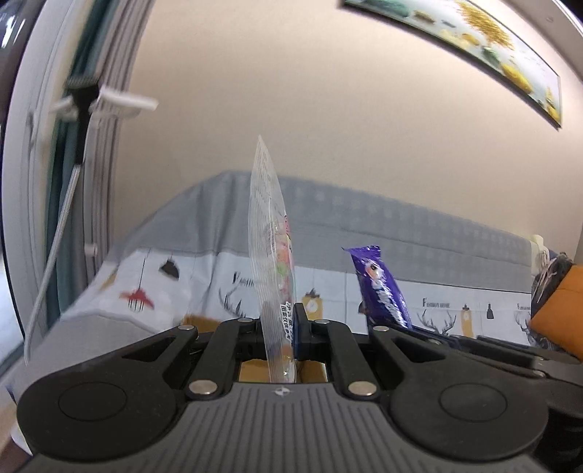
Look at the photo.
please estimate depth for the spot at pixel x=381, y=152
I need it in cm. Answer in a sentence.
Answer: The spot at pixel x=381, y=152 is at a depth of 92.1cm.
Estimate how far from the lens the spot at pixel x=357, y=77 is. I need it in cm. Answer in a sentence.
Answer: In camera coordinates, the spot at pixel x=357, y=77 has a depth of 85.0cm.
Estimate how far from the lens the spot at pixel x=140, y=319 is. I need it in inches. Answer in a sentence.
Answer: The spot at pixel x=140, y=319 has a depth from the camera of 17.5in.
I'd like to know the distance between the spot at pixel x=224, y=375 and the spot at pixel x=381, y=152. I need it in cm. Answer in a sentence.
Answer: Measured in 3D, the distance from the spot at pixel x=224, y=375 to the spot at pixel x=381, y=152 is 100.3cm.
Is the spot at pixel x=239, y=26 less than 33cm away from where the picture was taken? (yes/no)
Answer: no
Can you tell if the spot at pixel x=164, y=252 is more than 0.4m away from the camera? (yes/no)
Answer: yes
